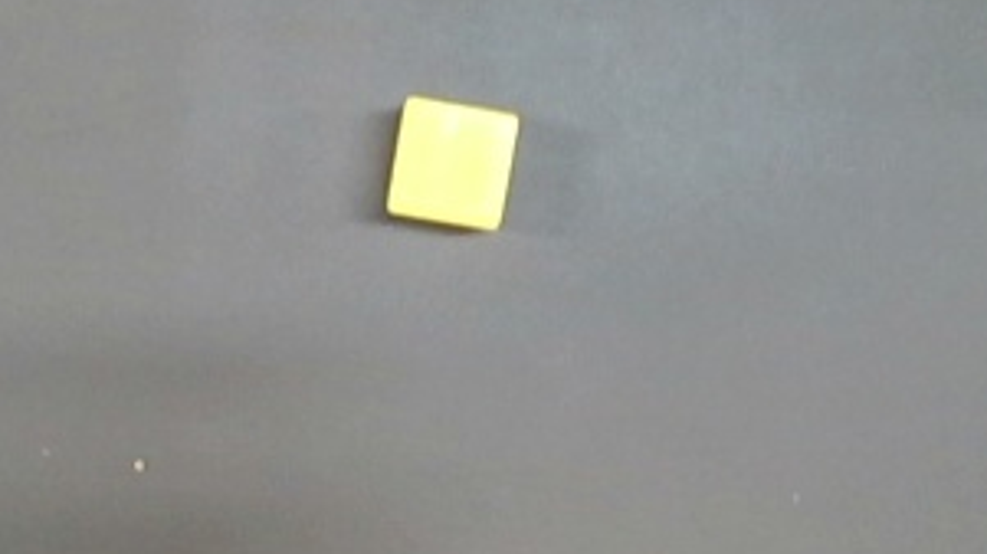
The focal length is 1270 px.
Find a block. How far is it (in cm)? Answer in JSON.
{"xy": [454, 165], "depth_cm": 53.9}
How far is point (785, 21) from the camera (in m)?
0.57
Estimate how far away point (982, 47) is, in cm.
57.5
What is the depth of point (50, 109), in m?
0.59
